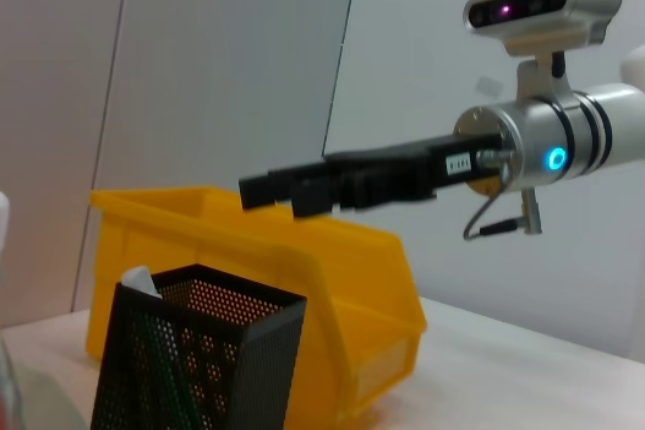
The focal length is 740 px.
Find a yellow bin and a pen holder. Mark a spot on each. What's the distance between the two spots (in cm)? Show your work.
Yellow bin: at (365, 325), depth ≈ 55.9 cm
Pen holder: at (198, 357), depth ≈ 33.6 cm
Offset in the image plane ≈ 9.8 cm
Depth offset = 55.9 - 33.6 = 22.3 cm
Total distance = sqrt(offset in the image plane^2 + depth offset^2) = sqrt(9.8^2 + 22.3^2) = 24.4 cm
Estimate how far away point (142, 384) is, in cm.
34.7
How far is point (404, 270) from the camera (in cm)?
55.7
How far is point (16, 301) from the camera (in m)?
0.573
